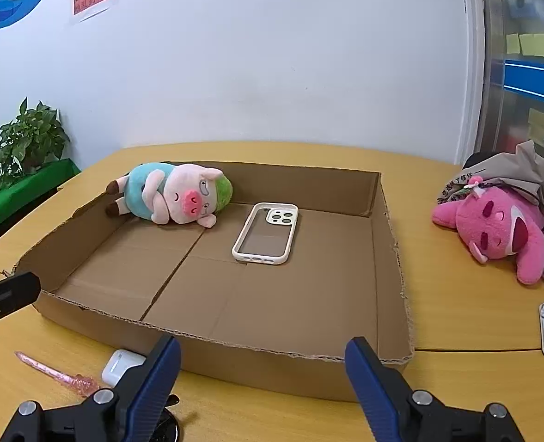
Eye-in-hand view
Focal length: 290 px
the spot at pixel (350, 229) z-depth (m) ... 0.443
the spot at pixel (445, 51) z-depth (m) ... 0.698
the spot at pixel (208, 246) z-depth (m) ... 0.405
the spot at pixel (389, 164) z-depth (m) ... 0.779
